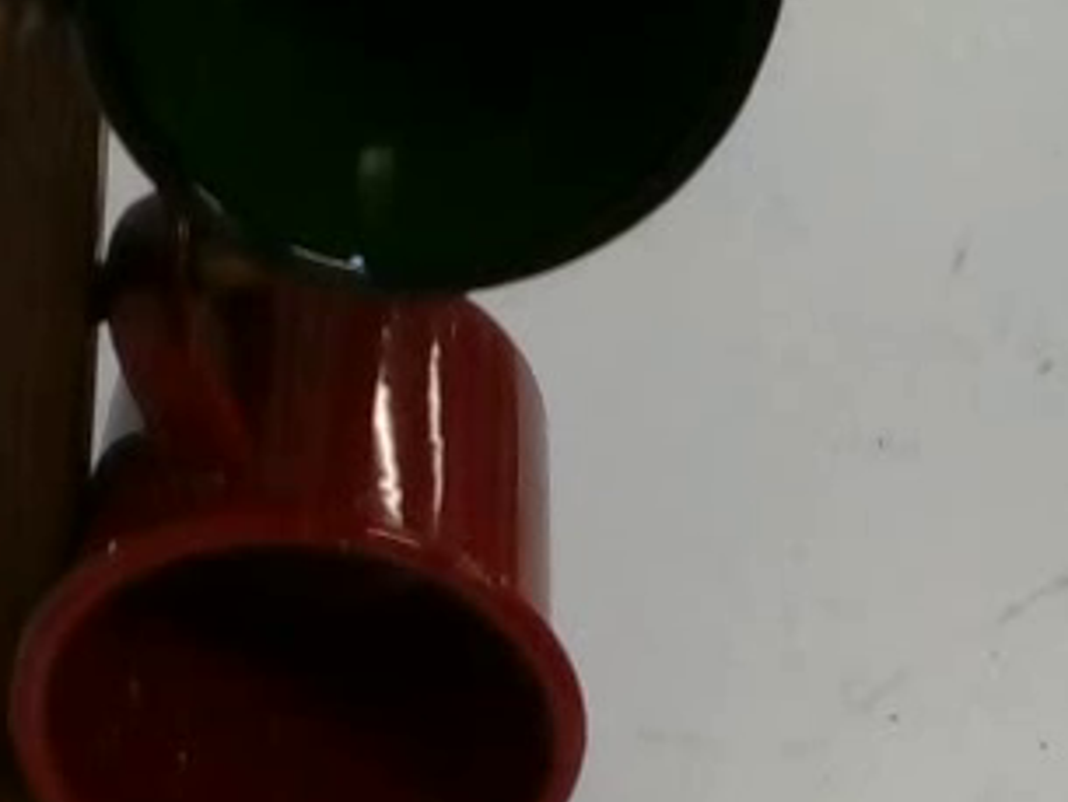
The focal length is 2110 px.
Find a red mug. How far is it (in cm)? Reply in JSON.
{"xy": [299, 705], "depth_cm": 43.2}
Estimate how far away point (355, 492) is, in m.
0.342
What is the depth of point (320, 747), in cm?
42.5
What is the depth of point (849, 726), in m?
0.501
